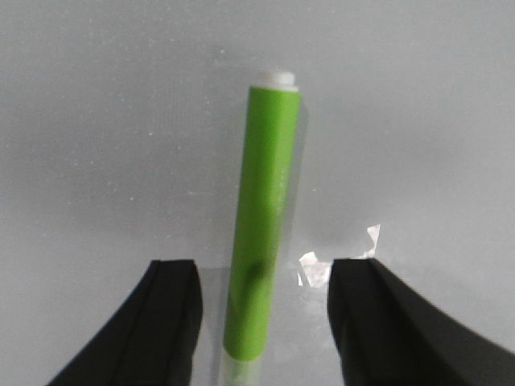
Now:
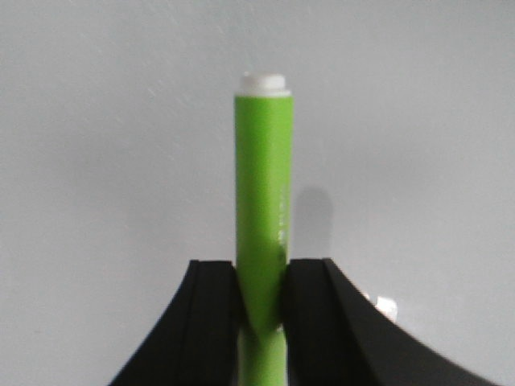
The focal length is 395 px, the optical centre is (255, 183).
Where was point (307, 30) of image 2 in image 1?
out of view
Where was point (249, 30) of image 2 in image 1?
out of view
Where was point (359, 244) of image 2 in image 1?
[303, 120]
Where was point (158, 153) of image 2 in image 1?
[33, 13]
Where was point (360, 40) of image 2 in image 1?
out of view
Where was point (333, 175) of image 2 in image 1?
[266, 31]
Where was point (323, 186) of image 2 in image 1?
[255, 46]
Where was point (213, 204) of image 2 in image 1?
[115, 79]
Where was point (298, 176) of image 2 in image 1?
[222, 34]
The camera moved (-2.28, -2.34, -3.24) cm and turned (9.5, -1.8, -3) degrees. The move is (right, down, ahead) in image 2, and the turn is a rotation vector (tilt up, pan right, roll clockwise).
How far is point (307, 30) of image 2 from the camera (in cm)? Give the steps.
Same point in image 1: out of view, so can't triangulate
Depth ≈ 15.9 cm
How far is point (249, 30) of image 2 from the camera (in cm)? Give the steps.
Same point in image 1: out of view, so can't triangulate
Depth ≈ 16.1 cm
